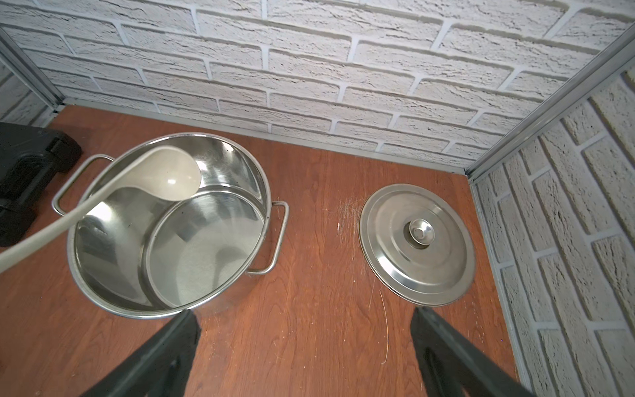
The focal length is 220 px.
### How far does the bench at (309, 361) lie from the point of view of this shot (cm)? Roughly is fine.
39

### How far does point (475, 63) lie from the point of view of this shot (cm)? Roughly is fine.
42

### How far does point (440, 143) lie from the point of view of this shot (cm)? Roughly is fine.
59

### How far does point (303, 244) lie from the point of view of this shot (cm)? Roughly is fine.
48

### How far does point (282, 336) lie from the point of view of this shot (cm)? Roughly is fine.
40

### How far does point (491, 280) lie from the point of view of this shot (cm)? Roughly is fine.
50

